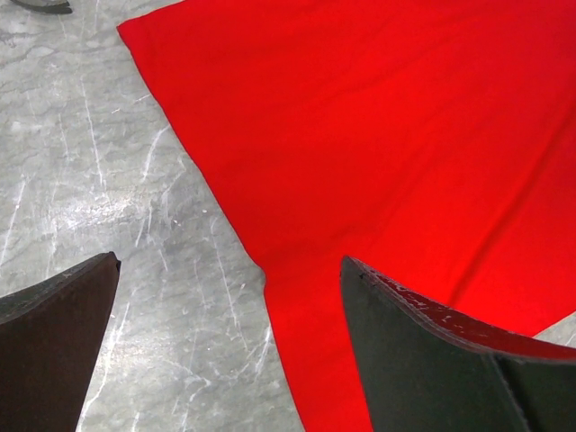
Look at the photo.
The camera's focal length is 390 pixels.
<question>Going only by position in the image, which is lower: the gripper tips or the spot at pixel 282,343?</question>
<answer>The spot at pixel 282,343.</answer>
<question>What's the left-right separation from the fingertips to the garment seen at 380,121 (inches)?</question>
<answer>Right: 5.3 inches.</answer>
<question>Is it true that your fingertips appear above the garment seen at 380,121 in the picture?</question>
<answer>No.</answer>
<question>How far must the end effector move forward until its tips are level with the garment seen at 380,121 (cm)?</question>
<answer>22.5 centimeters.</answer>
